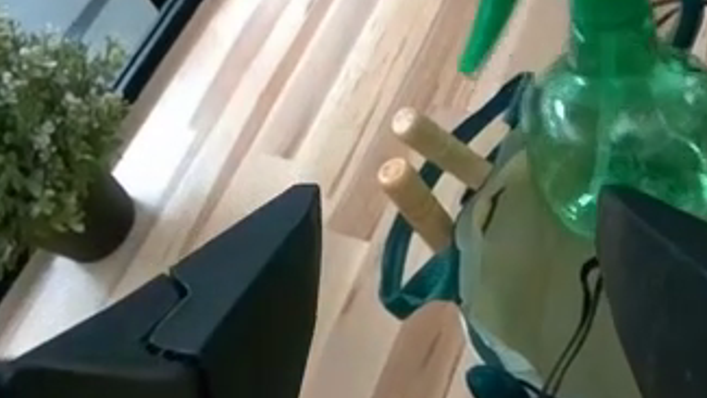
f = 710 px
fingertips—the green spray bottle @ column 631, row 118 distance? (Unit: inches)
7.8
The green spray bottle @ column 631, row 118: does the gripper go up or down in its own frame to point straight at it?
down
